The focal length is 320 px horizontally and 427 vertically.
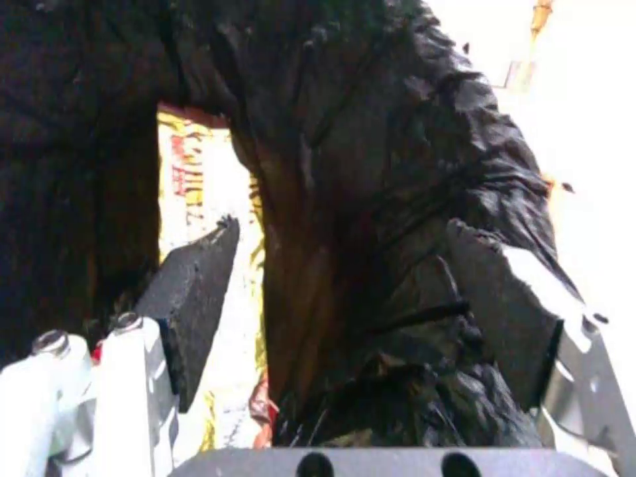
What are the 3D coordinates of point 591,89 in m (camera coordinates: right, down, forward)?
(0.931, -0.391, 1.089)

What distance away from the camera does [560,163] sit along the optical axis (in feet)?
3.74

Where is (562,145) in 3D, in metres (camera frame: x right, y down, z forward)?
(0.867, -0.257, 1.137)

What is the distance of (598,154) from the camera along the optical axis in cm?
107.0

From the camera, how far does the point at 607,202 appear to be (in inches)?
41.43

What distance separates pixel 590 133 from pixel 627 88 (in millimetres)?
128

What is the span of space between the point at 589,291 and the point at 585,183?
0.28 meters

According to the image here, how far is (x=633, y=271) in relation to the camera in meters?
1.00

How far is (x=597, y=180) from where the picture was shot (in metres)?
1.07

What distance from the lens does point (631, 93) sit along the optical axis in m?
1.03

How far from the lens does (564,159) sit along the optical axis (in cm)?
113.3

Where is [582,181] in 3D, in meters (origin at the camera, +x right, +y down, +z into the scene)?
(0.905, -0.155, 1.095)

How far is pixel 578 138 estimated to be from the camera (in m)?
1.11

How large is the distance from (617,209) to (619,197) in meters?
0.03

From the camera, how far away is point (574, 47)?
1127 millimetres
